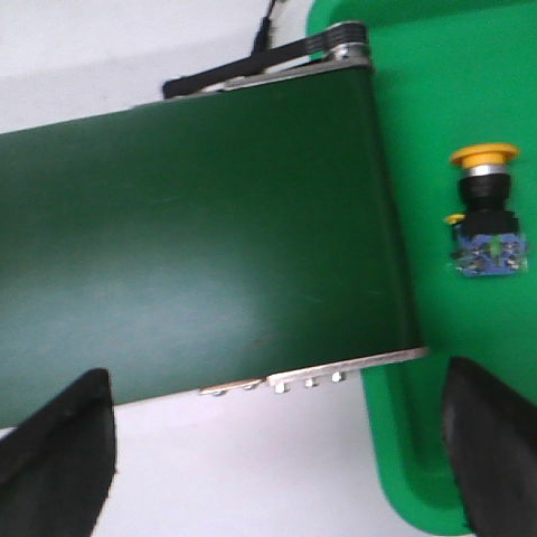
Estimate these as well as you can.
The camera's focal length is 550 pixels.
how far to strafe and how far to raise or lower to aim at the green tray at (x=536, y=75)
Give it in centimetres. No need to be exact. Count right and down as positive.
16, -5
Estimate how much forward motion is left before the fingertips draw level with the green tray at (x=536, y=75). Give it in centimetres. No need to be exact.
28
